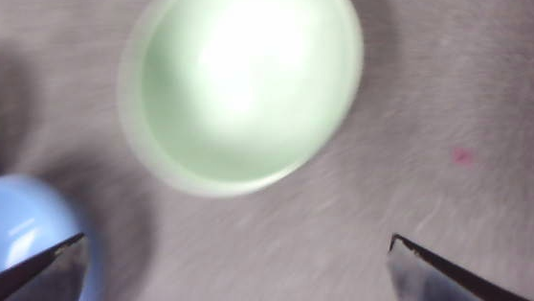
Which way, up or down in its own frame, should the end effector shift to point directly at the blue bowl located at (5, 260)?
down

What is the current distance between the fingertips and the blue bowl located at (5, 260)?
10.5 in

